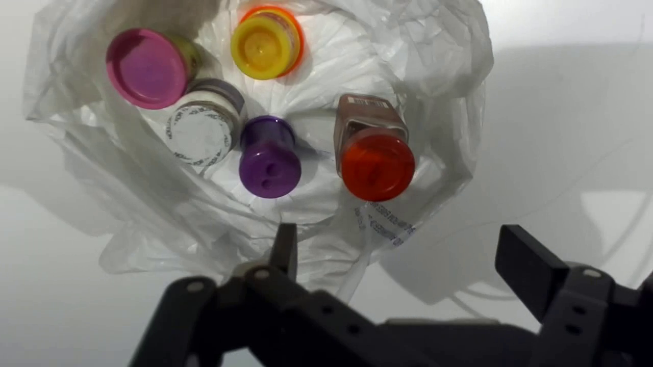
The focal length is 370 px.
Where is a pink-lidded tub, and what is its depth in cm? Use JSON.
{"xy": [146, 68], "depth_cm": 24.4}
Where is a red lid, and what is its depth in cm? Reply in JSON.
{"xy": [378, 163], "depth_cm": 20.8}
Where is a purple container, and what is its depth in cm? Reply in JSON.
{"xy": [270, 170], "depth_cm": 26.9}
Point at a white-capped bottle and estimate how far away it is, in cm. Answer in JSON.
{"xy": [200, 135], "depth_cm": 23.0}
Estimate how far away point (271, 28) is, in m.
0.231
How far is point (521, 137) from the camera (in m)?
0.325
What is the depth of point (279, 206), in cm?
33.7
